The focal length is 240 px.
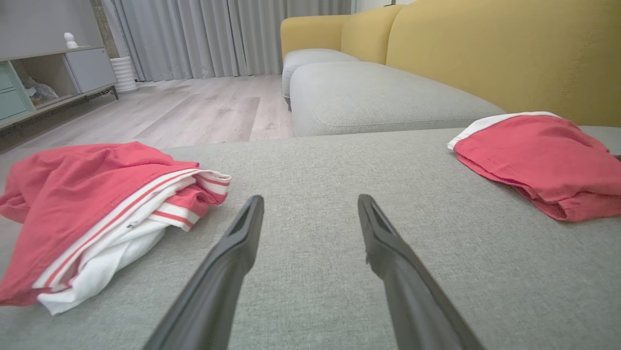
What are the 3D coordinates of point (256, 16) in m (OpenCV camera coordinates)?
(-0.698, -2.188, 3.001)

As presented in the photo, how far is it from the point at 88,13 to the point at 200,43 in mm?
1164

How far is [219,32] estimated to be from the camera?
3.035 metres

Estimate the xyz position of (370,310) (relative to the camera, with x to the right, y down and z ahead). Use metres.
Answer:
(0.038, 0.078, 0.147)

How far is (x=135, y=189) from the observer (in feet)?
0.640

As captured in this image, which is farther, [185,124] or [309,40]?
[309,40]

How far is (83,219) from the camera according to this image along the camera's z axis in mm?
178

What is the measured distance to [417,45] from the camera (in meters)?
1.122

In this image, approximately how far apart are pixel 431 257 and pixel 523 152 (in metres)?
0.175

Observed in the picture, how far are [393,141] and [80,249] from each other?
37.3 cm

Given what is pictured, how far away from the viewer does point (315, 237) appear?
195mm

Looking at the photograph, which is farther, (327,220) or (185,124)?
(185,124)

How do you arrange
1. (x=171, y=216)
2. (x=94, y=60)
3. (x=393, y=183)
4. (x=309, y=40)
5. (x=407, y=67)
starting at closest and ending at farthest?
(x=171, y=216) < (x=393, y=183) < (x=407, y=67) < (x=94, y=60) < (x=309, y=40)

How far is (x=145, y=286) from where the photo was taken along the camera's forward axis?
0.166 m

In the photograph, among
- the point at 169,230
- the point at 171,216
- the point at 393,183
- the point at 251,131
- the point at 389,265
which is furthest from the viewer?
the point at 251,131

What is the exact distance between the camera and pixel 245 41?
313.0 cm

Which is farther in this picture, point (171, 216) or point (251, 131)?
point (251, 131)

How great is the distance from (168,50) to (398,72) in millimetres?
3312

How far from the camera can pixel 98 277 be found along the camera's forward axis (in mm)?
159

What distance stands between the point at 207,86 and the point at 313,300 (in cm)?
313.3

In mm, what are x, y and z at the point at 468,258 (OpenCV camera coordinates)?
(118, 54, 173)

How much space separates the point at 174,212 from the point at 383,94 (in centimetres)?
63.8

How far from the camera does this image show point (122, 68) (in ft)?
8.065
